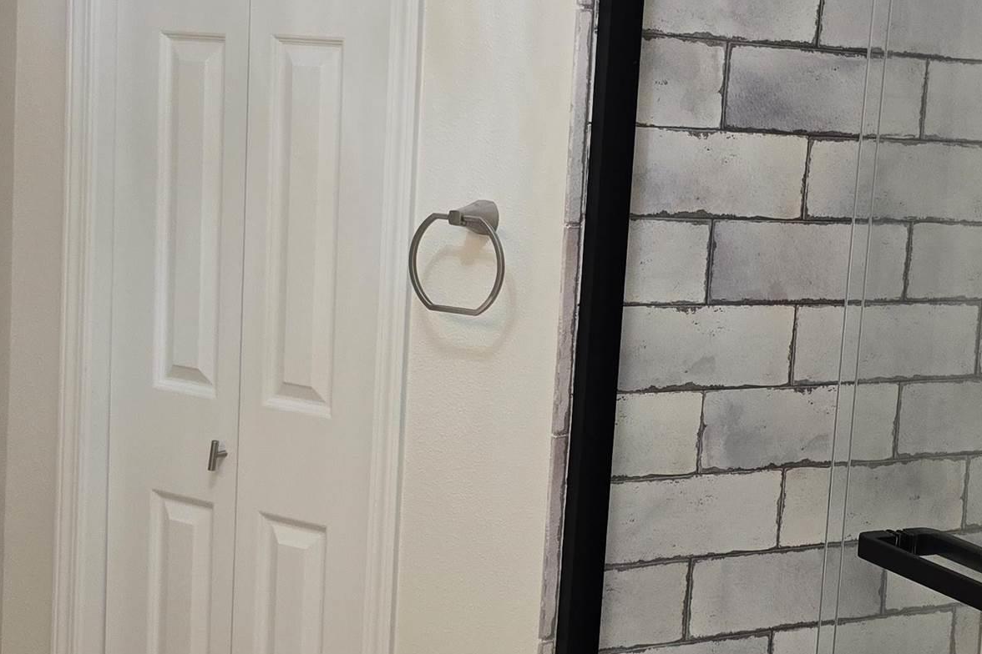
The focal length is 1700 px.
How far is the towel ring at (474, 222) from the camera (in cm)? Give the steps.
Opposite edges: (475, 200), (475, 316)
Physical size ≈ 16.7 cm
Size in pixels = 316 - 200 = 116 px
Depth = focal length · physical size / size in pixels = 1700 · 16.7 / 116 = 244.7 cm
